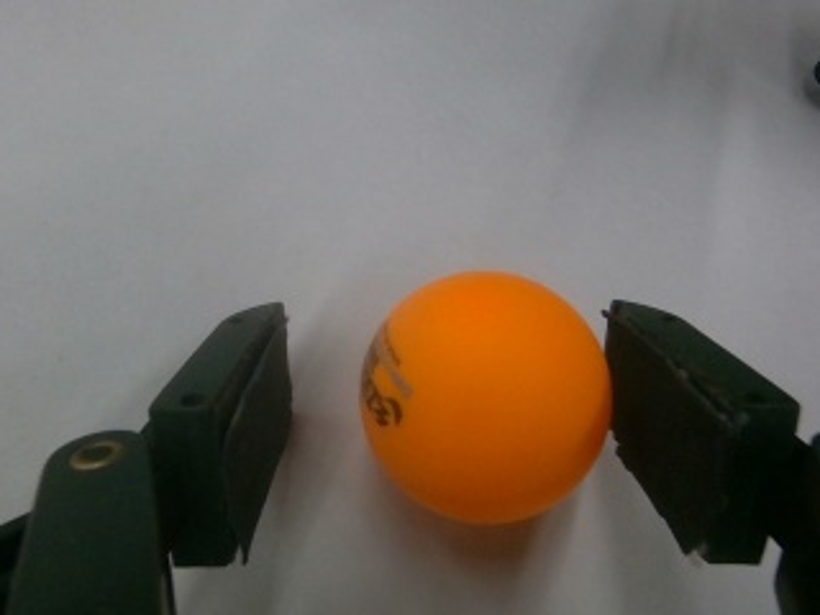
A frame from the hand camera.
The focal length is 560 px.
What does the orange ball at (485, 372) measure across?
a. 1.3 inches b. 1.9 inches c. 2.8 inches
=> a
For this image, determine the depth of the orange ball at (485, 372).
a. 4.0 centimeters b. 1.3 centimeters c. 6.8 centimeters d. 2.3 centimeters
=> c
